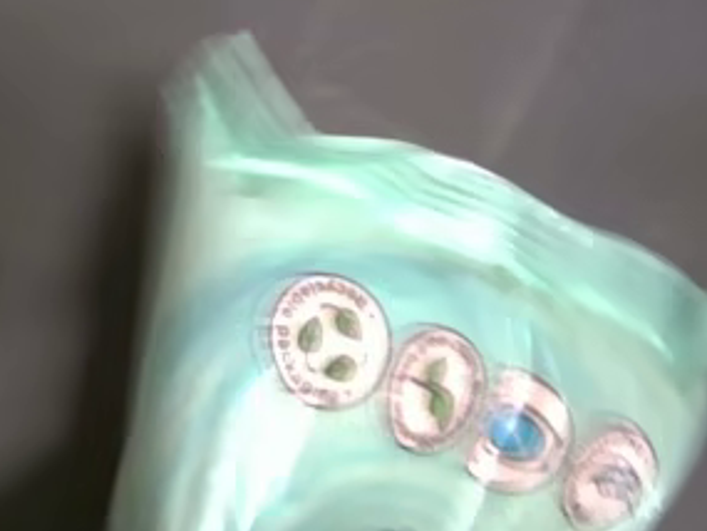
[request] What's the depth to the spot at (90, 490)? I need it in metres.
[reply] Approximately 0.101 m
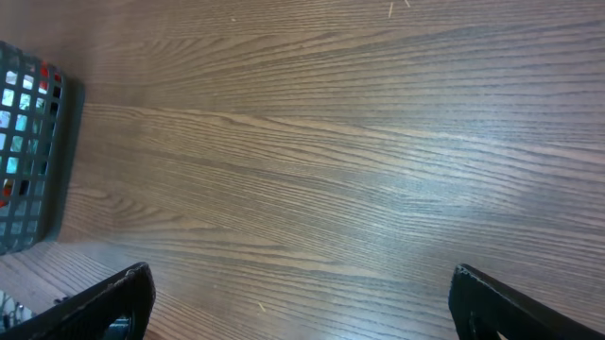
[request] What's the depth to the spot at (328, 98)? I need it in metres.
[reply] Approximately 0.391 m
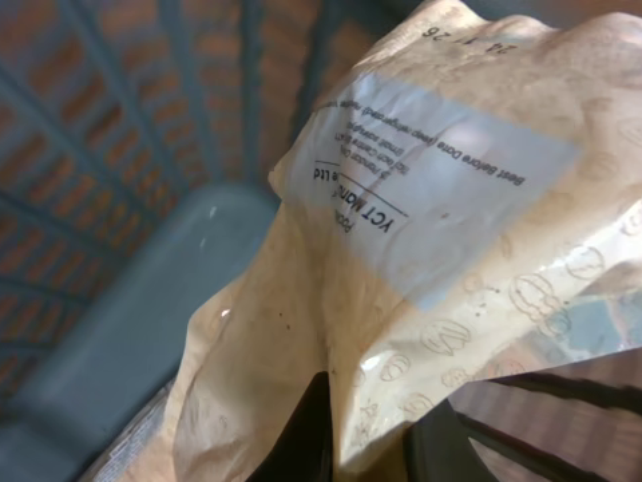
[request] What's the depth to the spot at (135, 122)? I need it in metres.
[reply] Approximately 0.241 m
